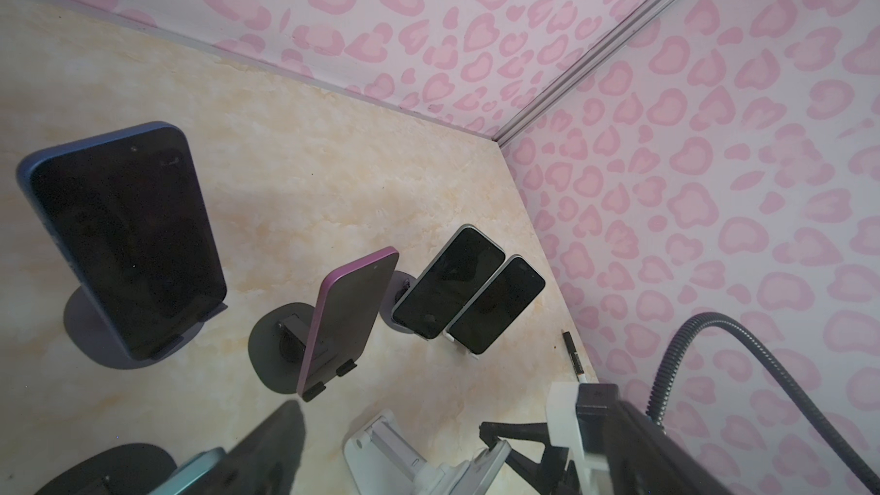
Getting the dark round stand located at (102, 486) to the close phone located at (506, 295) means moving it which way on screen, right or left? Right
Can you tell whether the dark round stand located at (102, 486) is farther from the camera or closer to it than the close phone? Closer
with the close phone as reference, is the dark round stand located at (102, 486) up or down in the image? Down
